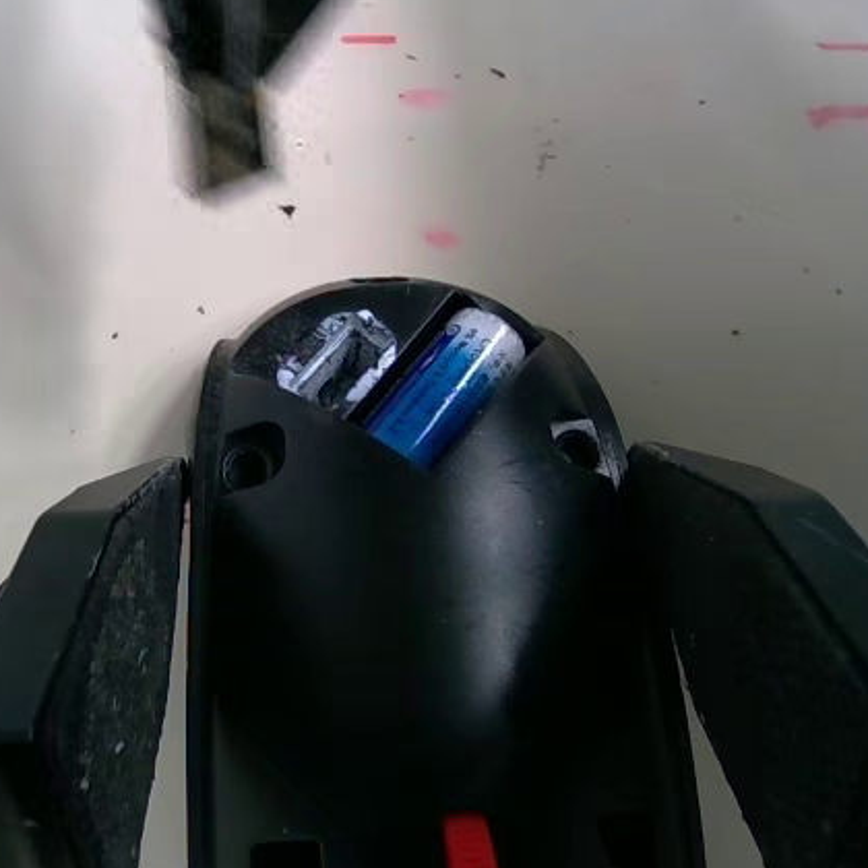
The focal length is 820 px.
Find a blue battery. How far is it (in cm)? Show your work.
Location: (445, 387)
Opposite edges: (416, 359), (478, 411)
Span in pixels = sqrt((478 - 416)^2 + (411 - 359)^2) = 81 px
Physical span ≈ 1.0 cm
Depth = focal length * physical span / span in pixels = 820 * 1.0 / 81 = 10.1 cm
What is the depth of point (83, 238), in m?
0.132
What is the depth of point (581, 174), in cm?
14.9
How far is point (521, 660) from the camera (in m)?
0.085
